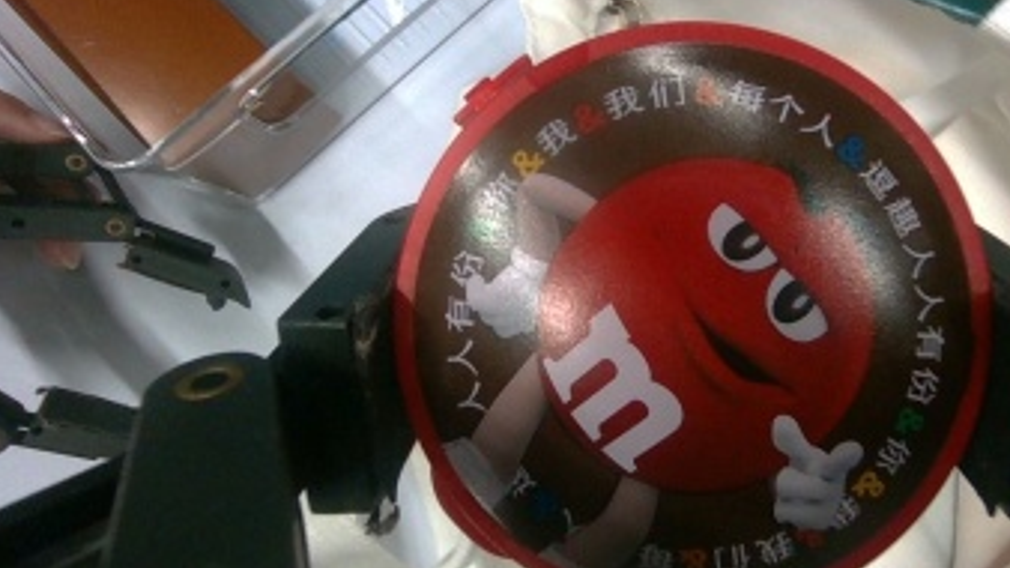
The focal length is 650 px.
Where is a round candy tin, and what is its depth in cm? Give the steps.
Location: (691, 288)
Edges: (395, 298), (987, 298)
Apparent size = 987 - 395 = 592 px
True size ≈ 6.8 cm
Distance from the camera = focal length * true size / apparent size = 650 * 6.8 / 592 = 7.5 cm
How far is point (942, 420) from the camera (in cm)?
7.4
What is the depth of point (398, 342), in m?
0.076
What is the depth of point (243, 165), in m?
0.228
